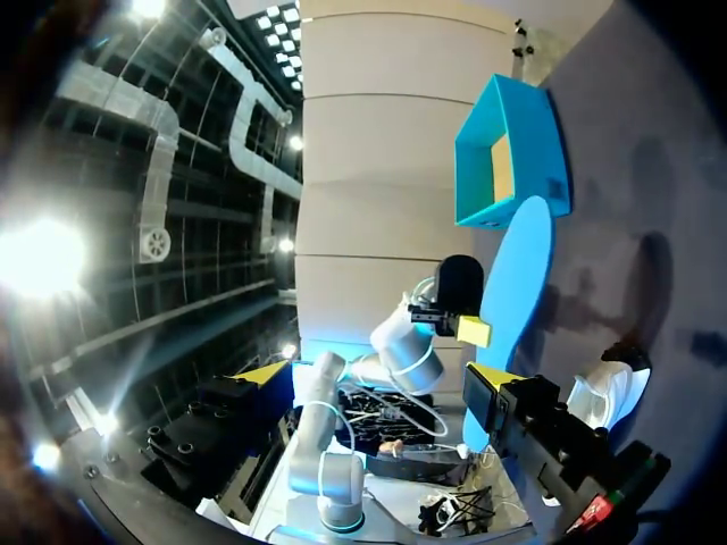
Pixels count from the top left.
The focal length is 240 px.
depth reading for the insole near (517, 294): 0.17m
depth reading for point (404, 128): 1.68m
depth reading for point (554, 149): 0.32m
depth reading for point (300, 305): 2.07m
depth reading for point (259, 261): 5.81m
depth reading for point (306, 427): 0.50m
3D distance between point (259, 261) and the insole near (517, 294): 6.56m
point (182, 287) depth from viewpoint: 3.37m
